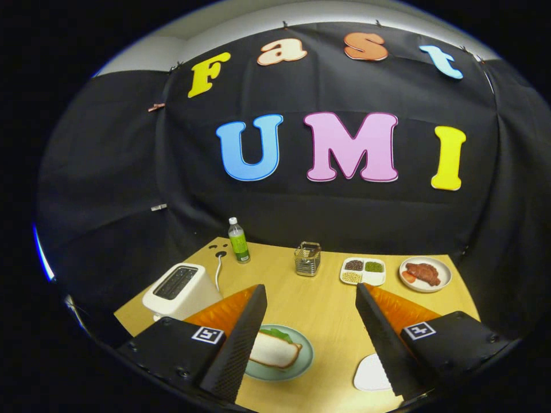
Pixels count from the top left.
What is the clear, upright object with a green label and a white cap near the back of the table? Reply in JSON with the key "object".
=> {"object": "bottle"}
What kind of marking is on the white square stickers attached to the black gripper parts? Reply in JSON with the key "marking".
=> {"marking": "black-and-white square fiducial marker"}
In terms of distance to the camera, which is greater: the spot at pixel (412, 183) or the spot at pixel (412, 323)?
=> The spot at pixel (412, 183), it's more distant.
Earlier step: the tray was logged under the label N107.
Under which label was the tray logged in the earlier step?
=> Label N107
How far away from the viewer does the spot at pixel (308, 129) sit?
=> Approximately 66.3 centimeters.
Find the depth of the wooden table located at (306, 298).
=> 50.4 centimeters, roughly.
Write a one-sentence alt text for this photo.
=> A gripper's two fingers reach over a light wooden table with food items, in front of a black curtain decorated with colorful letters.
